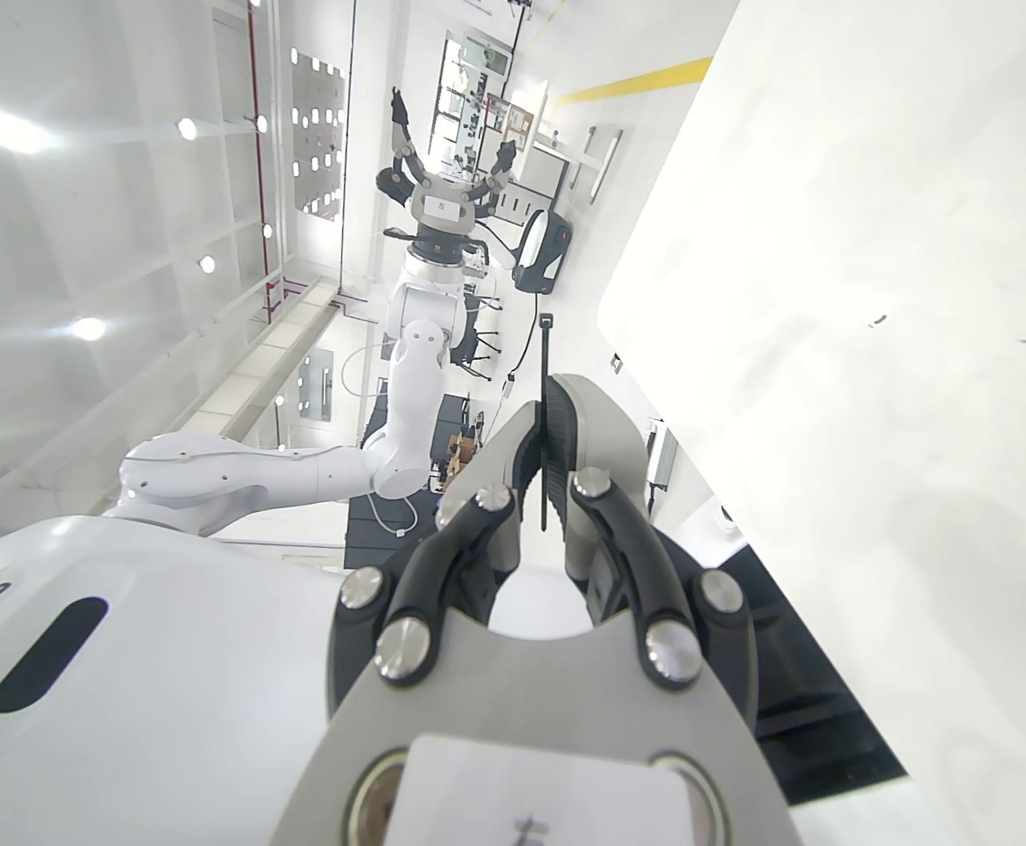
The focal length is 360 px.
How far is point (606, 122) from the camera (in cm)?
265.3
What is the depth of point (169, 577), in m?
0.320
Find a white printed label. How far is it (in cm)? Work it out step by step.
Pixel: (461, 791)
Endpoints: (399, 790), (686, 790)
Size in pixels = 686 - 399 = 287 px
Physical size ≈ 3.4 cm
Distance = focal length · physical size / size in pixels = 360 · 3.4 / 287 = 4.3 cm
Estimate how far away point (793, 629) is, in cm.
60.2
